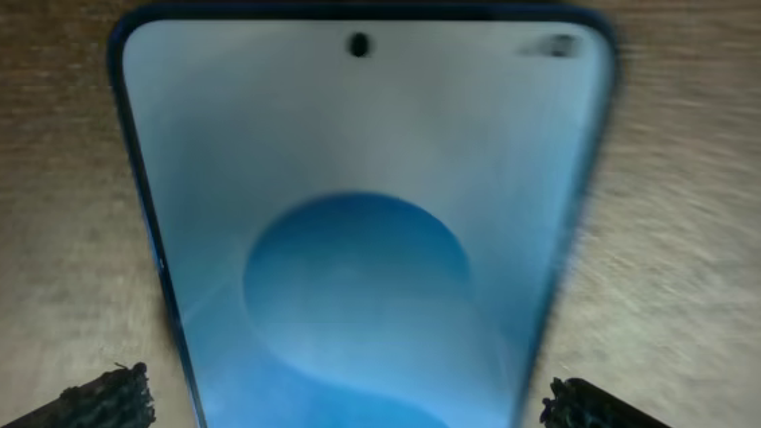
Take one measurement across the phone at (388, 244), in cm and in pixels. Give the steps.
Actual span ≈ 8.1 cm
Edge pixels: (152, 244), (569, 244)
Span in the image = 569 - 152 = 417 px
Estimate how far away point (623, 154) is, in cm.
7.9
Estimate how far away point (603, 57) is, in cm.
6.7
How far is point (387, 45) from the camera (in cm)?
6.3
